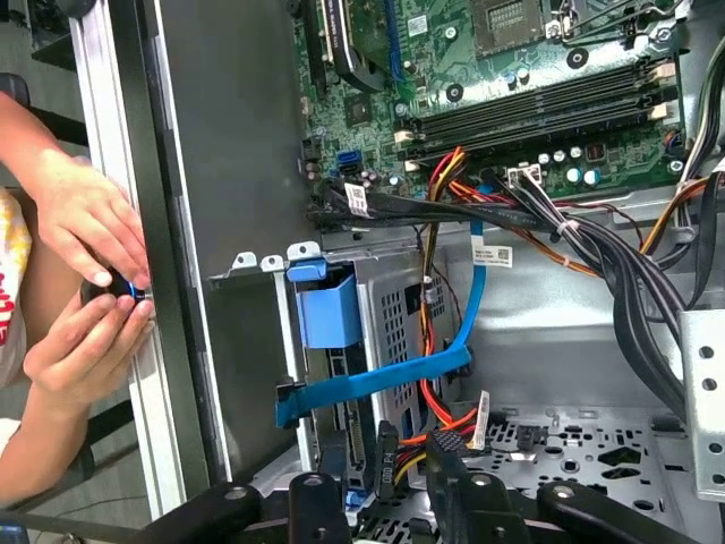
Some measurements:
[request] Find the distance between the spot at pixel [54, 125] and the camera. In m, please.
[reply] 0.77 m
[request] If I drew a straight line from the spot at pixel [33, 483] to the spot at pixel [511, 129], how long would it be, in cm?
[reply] 70 cm
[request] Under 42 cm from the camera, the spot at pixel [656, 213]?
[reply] yep
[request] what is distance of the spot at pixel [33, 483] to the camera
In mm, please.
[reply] 576 mm
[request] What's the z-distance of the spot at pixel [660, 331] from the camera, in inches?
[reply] 9 in
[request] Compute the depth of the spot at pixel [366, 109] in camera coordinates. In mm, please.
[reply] 328 mm
